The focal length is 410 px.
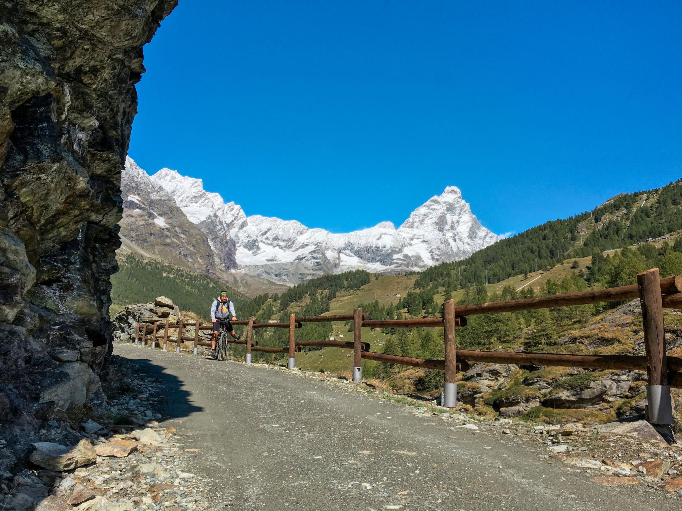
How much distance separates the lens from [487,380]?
76.4 ft

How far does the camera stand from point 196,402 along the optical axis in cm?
966

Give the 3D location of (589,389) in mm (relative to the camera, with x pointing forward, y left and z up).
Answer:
(13820, -8343, -4493)

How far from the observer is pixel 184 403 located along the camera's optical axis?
31.2ft

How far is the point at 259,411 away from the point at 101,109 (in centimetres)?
686

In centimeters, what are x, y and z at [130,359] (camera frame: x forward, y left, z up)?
(1803, 923, -456)

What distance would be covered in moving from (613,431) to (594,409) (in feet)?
24.3

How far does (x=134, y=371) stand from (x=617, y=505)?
556 inches

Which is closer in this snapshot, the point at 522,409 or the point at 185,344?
the point at 522,409

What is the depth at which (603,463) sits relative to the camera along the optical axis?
5.43m

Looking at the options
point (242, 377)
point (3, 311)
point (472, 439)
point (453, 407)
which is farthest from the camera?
point (242, 377)

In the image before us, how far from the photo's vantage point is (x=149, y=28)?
334 inches

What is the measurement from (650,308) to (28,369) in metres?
9.19

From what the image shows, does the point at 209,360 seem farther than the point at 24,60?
Yes

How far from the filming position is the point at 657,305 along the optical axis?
6.38 metres

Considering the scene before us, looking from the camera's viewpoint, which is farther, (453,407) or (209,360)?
(209,360)

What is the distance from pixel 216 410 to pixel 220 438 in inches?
88.6

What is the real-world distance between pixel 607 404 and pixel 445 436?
8843 millimetres

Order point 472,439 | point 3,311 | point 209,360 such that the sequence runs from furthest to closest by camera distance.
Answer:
point 209,360, point 472,439, point 3,311

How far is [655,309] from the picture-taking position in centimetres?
637

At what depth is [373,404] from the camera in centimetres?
985

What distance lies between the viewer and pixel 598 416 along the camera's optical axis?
10328 millimetres

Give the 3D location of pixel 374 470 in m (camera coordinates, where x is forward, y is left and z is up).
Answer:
(5.22, -0.42, -2.74)
